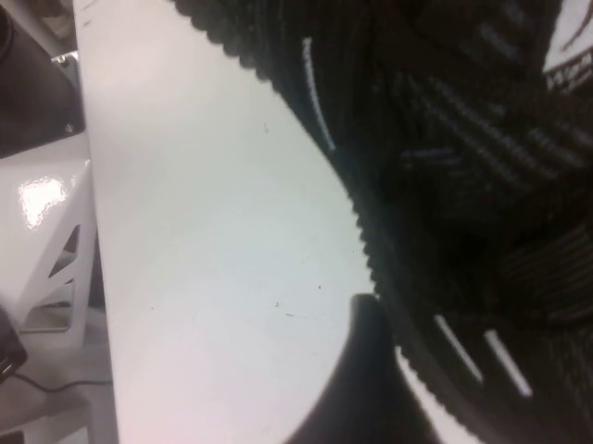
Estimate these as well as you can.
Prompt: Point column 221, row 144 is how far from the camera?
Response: 447 mm or so.

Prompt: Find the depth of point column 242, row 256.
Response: I'd estimate 407 mm.

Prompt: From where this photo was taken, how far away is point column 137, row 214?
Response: It's 442 mm away.

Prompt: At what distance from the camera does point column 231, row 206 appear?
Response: Maybe 425 mm.

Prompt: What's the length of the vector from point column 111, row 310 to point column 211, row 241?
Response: Around 90 mm, point to point.

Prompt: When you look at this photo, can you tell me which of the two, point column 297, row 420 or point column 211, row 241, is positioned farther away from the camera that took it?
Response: My answer is point column 211, row 241.

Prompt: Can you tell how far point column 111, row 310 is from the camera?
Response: It's about 417 mm away.

